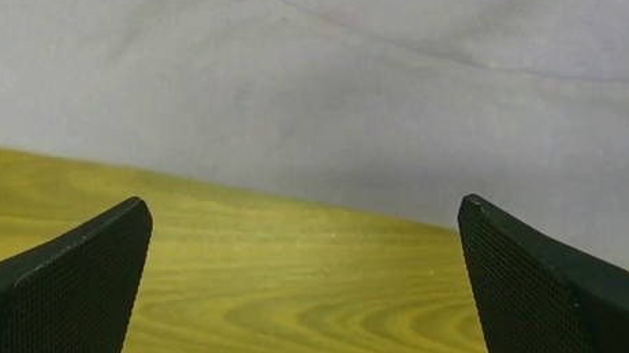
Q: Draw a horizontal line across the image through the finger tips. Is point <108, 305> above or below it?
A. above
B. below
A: B.
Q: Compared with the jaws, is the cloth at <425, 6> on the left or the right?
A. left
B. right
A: B.
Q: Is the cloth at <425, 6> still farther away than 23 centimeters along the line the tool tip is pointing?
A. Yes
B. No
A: B.
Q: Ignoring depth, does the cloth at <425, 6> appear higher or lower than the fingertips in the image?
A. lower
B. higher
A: B.
